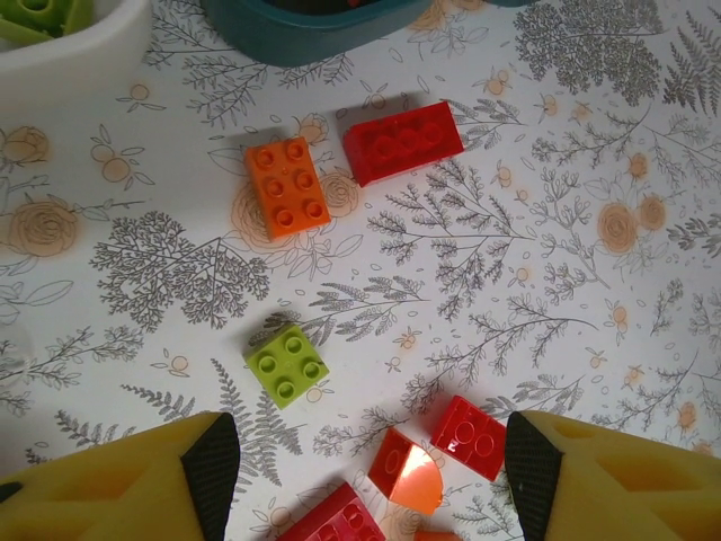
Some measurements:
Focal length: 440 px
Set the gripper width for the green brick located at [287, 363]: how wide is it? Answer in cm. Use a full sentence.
Side to side, the width of the green brick located at [287, 363] is about 3.2 cm.

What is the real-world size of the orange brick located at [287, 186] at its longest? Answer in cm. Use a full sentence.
The longest measurement of the orange brick located at [287, 186] is around 4.7 cm.

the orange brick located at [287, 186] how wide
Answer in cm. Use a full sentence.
A grasp on the orange brick located at [287, 186] requires a jaw opening of about 3.3 cm.

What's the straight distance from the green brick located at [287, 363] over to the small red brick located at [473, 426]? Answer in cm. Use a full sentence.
The green brick located at [287, 363] and the small red brick located at [473, 426] are 11.6 cm apart.

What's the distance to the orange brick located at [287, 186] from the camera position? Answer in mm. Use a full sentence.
The z-distance from the camera to the orange brick located at [287, 186] is 227 mm.

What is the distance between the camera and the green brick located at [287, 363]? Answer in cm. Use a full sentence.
Looking through the camera, the green brick located at [287, 363] is about 22.3 cm away.

